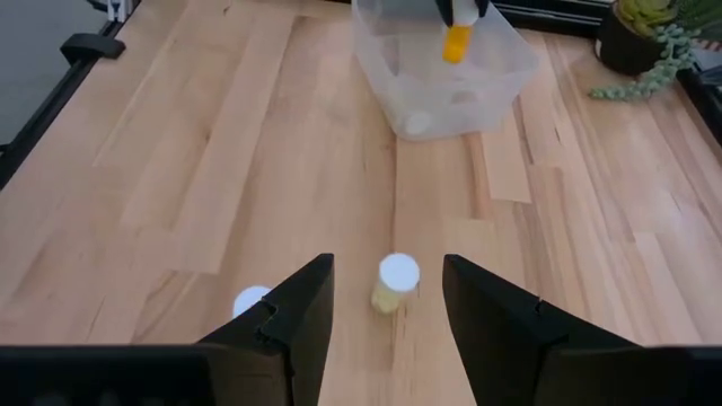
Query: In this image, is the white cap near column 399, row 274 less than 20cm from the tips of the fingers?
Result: yes
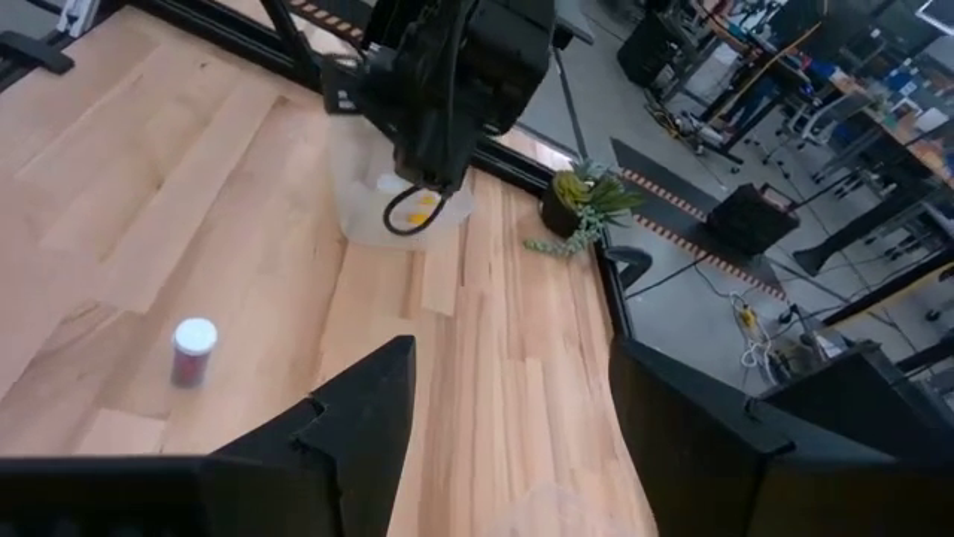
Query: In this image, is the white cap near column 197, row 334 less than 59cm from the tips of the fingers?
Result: yes
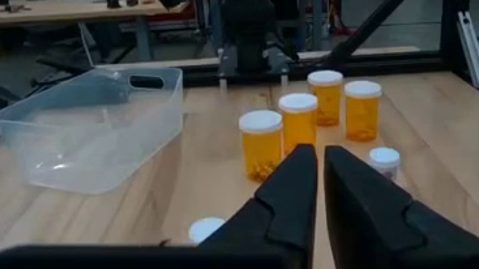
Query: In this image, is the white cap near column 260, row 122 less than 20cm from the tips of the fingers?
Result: no
